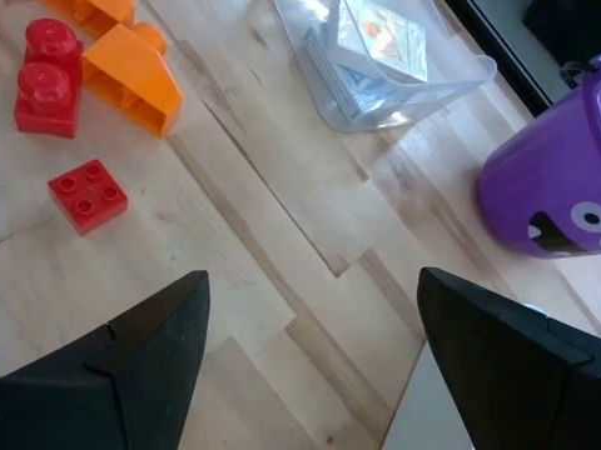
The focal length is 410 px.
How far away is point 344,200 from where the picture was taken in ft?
1.089

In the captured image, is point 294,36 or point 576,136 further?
point 294,36

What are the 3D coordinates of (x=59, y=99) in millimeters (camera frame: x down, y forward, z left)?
(-72, 227, 138)

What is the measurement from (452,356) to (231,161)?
0.235 meters

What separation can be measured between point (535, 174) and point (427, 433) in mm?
216

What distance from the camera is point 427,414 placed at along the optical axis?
0.965 feet

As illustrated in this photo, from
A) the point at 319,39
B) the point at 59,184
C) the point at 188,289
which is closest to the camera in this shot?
the point at 188,289

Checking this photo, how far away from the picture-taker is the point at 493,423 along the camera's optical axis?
0.257 feet

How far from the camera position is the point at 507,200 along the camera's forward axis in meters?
0.361

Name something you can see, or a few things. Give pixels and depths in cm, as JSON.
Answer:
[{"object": "red bricks", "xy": [55, 86], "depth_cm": 22.2}]

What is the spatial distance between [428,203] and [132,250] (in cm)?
25.5

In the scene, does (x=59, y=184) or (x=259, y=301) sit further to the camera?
(x=259, y=301)

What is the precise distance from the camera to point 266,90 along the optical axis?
333mm

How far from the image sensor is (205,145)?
0.961ft

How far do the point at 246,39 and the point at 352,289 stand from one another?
0.736 feet

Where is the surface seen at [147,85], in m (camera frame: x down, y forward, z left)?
(-0.088, 0.254, 0.097)

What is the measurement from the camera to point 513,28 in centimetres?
243.8

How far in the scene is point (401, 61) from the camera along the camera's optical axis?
352 millimetres
